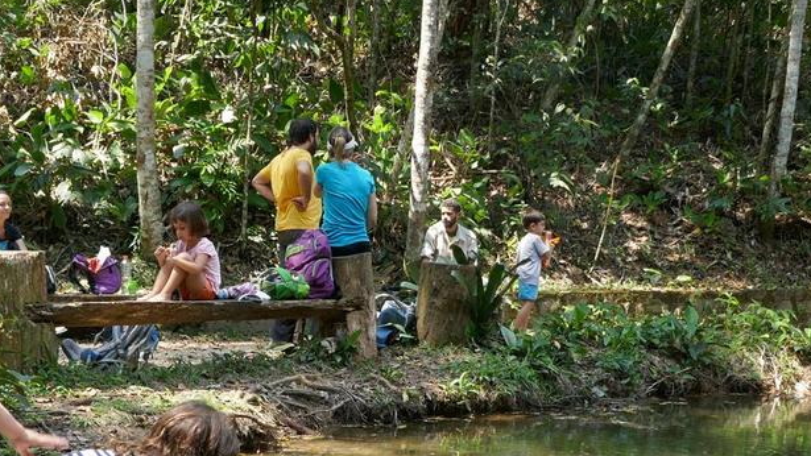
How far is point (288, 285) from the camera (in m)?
8.047
